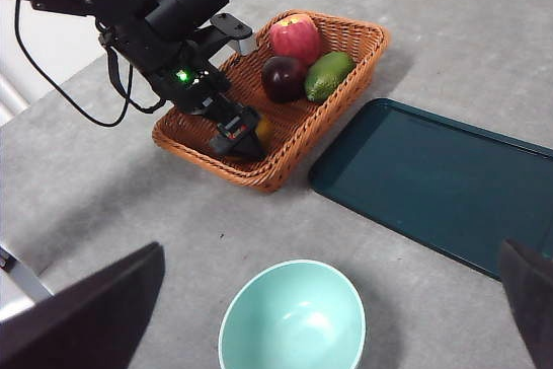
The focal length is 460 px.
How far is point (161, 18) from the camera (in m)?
0.424
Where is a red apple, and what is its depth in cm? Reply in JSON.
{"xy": [295, 37], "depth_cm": 61.5}
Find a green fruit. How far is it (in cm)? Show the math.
Pixel: (329, 74)
Opposite edges: (307, 97), (345, 52)
Size in pixels = √((345 − 307)² + (97 − 52)²) = 59 px
Actual size ≈ 7.6 cm
Distance from the camera = focal length × actual size ÷ size in pixels = 460 × 7.6 ÷ 59 = 59.3 cm
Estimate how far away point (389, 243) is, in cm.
46.2
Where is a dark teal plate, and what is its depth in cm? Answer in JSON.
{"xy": [450, 182], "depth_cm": 49.1}
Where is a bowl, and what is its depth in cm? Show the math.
Pixel: (293, 329)
Opposite edges: (221, 324), (366, 324)
Size in pixels = 366 − 221 = 145 px
Actual size ≈ 12.4 cm
Distance from the camera = focal length × actual size ÷ size in pixels = 460 × 12.4 ÷ 145 = 39.3 cm
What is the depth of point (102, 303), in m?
0.095
